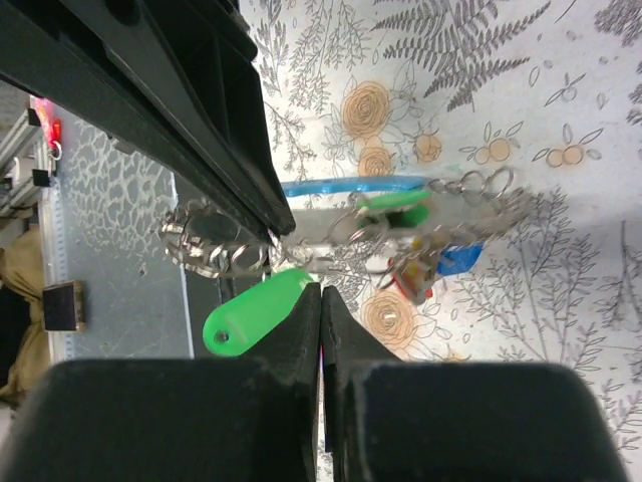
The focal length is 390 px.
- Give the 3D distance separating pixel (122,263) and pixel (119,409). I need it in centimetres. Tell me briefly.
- The distance of pixel (122,263) from pixel (119,409) is about 53.5 cm.
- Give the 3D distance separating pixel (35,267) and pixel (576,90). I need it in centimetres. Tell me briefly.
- The distance of pixel (35,267) from pixel (576,90) is about 88.1 cm.
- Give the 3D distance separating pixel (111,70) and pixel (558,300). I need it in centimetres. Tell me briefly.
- The distance of pixel (111,70) from pixel (558,300) is about 22.2 cm.
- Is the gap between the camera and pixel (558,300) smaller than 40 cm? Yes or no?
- yes
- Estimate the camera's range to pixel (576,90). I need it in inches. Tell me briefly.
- The camera sees pixel (576,90) at a depth of 7.8 in.
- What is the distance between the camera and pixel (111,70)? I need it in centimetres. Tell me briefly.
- Pixel (111,70) has a depth from the camera of 11.4 cm.
